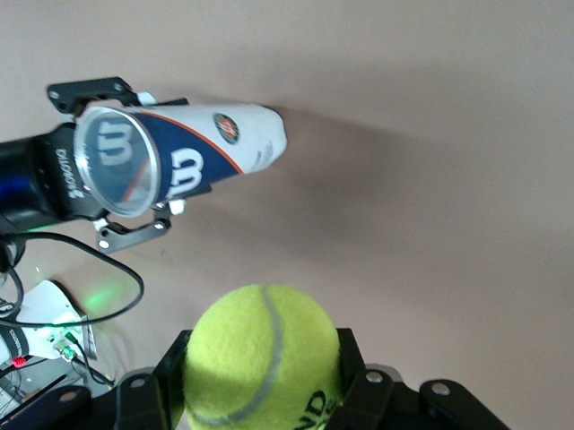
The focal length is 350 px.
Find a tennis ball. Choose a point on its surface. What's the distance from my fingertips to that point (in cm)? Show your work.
Where the fingertips would meet: pixel (266, 342), depth ≈ 16.4 cm
Tennis ball: pixel (262, 367), depth ≈ 11.2 cm
Ahead = object depth − fingertip depth = 11.2 − 16.4 = -5.2 cm
Right of the fingertips ≈ 0.2 cm
Down from the fingertips ≈ -1.1 cm
Straight-line distance = √(ahead² + right² + down²) = √((-5.2)² + 0.2² + (-1.1)²) = 5.3 cm
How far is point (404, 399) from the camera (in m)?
0.108
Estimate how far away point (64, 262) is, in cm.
79.3
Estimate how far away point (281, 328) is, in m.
0.120
